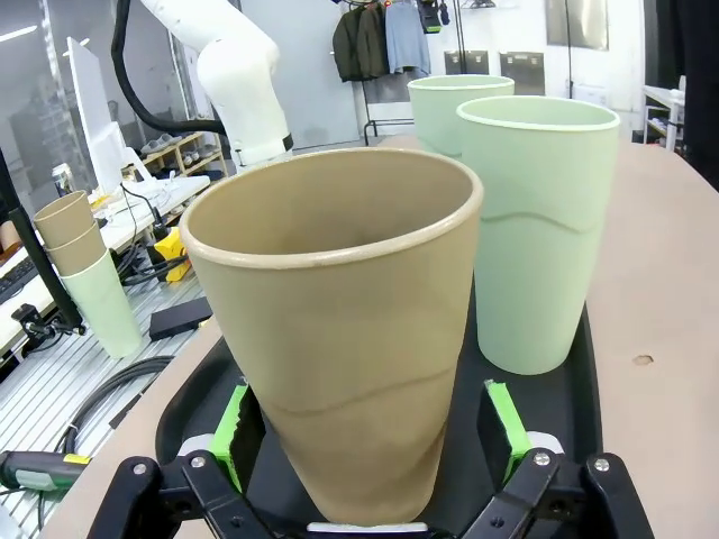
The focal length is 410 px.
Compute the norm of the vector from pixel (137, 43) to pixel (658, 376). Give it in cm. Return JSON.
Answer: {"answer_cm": 376.4}
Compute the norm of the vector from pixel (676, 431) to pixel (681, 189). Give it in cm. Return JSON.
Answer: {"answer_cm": 44.5}
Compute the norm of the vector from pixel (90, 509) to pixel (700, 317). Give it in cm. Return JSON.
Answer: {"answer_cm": 46.9}
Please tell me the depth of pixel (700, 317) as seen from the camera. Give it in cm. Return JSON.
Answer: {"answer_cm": 25.3}
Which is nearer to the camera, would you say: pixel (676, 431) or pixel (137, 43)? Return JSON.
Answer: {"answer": "pixel (676, 431)"}
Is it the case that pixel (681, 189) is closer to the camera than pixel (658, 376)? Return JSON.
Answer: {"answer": false}
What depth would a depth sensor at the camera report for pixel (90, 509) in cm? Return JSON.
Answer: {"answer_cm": 18.7}
